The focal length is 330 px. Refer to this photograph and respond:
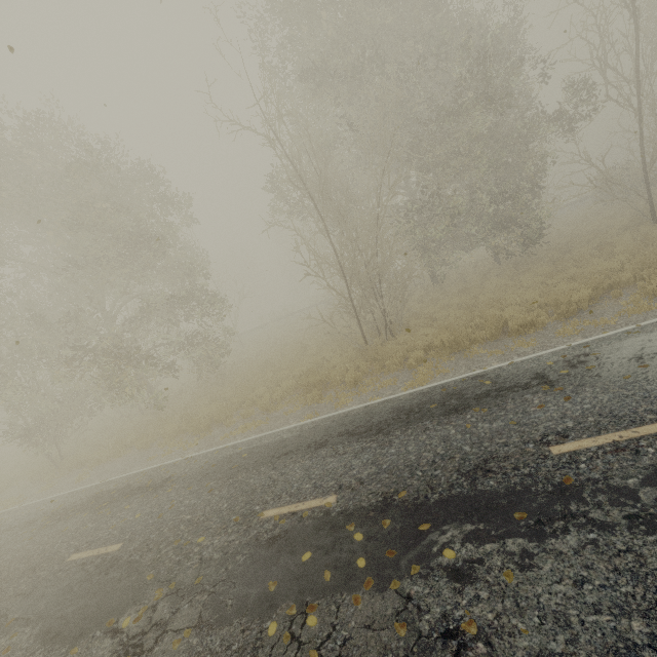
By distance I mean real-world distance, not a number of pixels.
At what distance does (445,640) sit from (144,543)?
6175mm

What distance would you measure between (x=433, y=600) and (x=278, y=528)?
9.38ft

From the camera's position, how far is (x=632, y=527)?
138 inches

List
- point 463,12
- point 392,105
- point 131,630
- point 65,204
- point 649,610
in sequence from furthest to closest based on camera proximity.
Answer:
point 463,12
point 65,204
point 392,105
point 131,630
point 649,610

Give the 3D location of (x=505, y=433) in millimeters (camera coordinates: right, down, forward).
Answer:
(3026, 1798, 5613)

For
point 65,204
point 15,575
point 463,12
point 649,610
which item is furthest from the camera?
point 463,12

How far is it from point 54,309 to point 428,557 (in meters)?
23.1

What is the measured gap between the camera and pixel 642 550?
327 cm

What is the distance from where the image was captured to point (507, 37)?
669 inches

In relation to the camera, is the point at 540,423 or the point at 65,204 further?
the point at 65,204

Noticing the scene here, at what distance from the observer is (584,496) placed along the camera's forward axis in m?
4.02

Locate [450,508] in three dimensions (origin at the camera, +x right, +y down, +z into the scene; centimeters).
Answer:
(171, 253, 461)

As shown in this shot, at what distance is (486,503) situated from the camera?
14.6 ft

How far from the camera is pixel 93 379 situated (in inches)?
556

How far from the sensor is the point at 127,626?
4902 millimetres

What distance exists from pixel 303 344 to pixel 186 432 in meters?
8.19

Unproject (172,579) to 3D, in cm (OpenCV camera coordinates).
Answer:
(-258, 416, 544)

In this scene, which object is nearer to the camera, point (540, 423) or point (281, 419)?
point (540, 423)

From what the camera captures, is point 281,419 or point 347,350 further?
point 347,350

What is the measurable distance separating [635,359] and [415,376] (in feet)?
16.3

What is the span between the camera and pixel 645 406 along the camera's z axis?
4.98 m

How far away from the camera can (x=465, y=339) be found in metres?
10.5

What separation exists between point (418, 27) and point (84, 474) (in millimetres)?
26195
